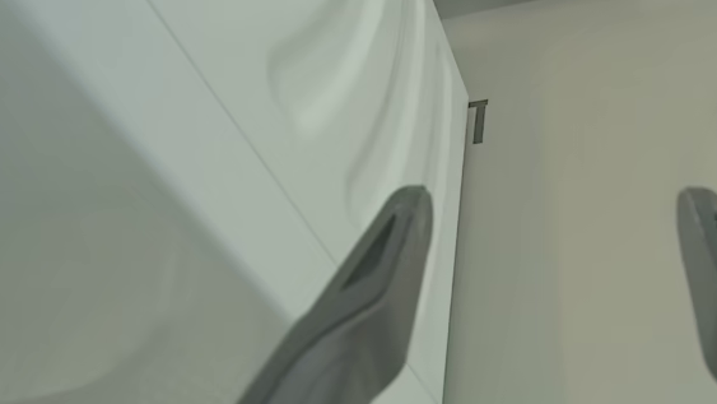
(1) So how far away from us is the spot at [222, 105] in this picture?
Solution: 32.2 centimetres
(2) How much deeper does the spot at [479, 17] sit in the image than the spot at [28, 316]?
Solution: 70.0 centimetres
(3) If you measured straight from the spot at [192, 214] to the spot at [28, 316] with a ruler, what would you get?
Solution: 12.7 centimetres
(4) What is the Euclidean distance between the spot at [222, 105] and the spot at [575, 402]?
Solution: 36.0 centimetres
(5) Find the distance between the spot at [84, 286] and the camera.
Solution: 34.1 centimetres
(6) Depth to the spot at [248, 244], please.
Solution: 32.4 centimetres
